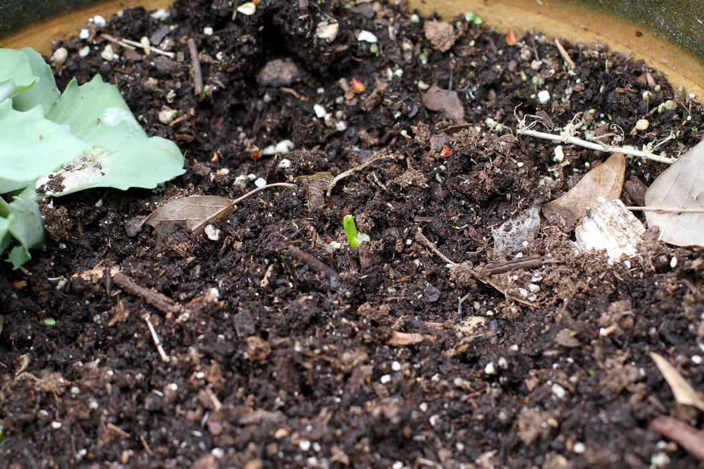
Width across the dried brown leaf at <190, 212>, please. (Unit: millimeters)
Approx. 12 millimeters
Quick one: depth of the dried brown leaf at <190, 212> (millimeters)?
Approx. 316 millimeters
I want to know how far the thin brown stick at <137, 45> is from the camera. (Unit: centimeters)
Approx. 35.9 centimeters
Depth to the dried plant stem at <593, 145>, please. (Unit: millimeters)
Approx. 326 millimeters
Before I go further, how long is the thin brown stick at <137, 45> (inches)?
Approx. 1.2 inches
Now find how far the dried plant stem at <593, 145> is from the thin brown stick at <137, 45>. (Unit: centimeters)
Approx. 17.7 centimeters
